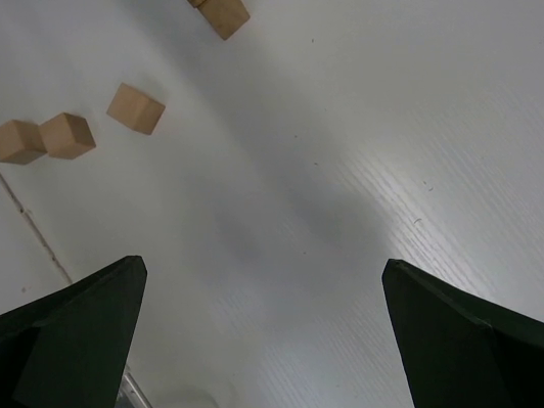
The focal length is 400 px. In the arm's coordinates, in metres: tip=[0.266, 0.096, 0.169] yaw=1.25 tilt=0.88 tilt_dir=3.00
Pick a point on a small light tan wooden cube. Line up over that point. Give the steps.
Small light tan wooden cube: pixel (139, 111)
Spot straight below the gripper: (310, 240)
Offset right in the image ~ -0.136 m
Offset up in the image ~ 0.107 m
Image right, in the arm's axes = (cos(yaw), sin(yaw)) = (cos(1.25), sin(1.25)) = (0.315, 0.949)
Image up, in the arm's axes = (-sin(yaw), cos(yaw)) = (-0.949, 0.315)
Move = offset right * image right + offset up * image up = -0.136 * (0.315, 0.949) + 0.107 * (-0.949, 0.315) = (-0.144, -0.095) m
Goal = tip + move = (0.266, 0.096) + (-0.144, -0.095) = (0.122, 0.001) m
Distance to move = sqrt((-0.144)**2 + (-0.095)**2) = 0.173 m
Lined up already (within 0.02 m)? 0.173 >= 0.02, so no
